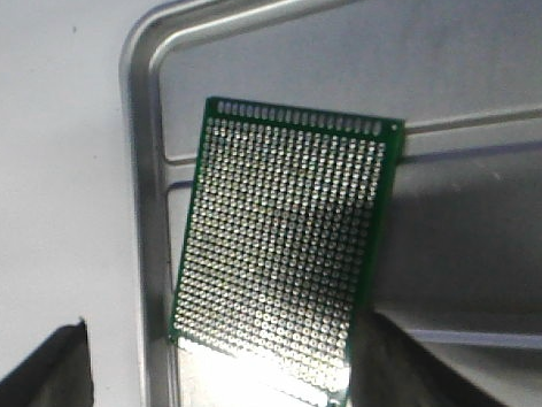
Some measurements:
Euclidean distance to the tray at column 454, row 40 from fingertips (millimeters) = 94
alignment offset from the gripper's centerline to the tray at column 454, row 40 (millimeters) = right by 56, up by 60
